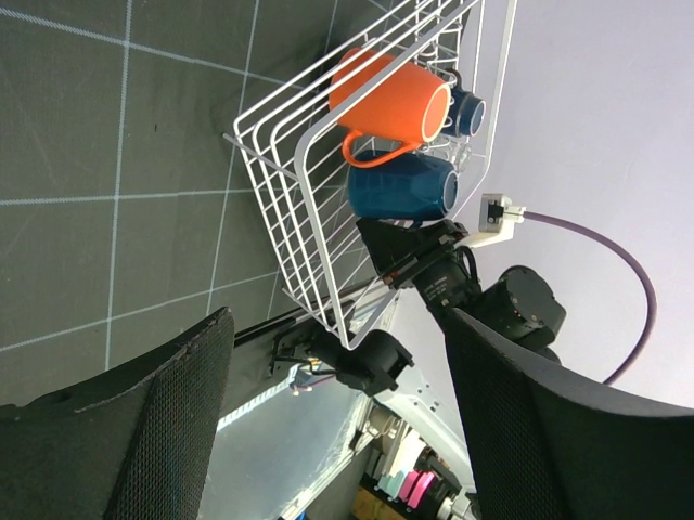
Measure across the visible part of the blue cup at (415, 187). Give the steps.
Real size ≈ 12.3 cm
Edge pixels: (348, 187), (457, 187)
Size in pixels = 457 − 348 = 109 px
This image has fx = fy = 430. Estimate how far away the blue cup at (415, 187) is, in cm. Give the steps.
Depth = focal length × real size / size in pixels = 430 × 12.3 / 109 = 48.5 cm
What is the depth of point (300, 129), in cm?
46.2
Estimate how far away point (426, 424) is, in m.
0.584
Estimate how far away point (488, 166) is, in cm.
75.8
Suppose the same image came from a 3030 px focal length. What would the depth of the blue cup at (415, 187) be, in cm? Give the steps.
Depth = focal length × real size / size in pixels = 3030 × 12.3 / 109 = 341.9 cm
